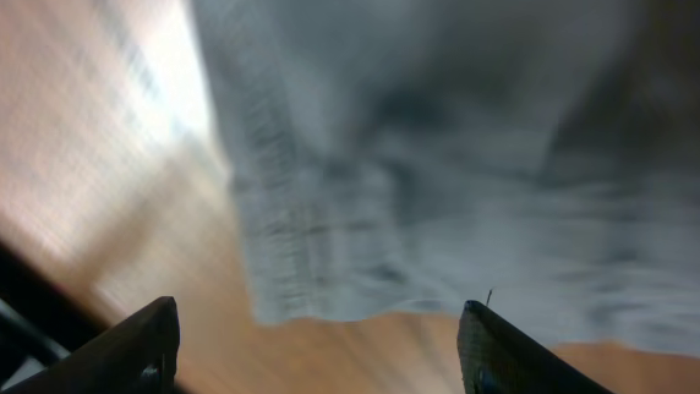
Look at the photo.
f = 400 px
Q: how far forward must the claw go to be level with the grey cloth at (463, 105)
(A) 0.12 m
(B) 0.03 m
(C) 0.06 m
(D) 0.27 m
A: C
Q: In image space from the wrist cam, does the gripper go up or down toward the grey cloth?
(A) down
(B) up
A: B
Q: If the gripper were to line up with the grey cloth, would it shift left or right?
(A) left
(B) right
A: B
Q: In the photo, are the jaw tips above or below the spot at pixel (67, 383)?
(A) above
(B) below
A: A
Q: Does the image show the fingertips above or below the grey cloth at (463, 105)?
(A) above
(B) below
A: B
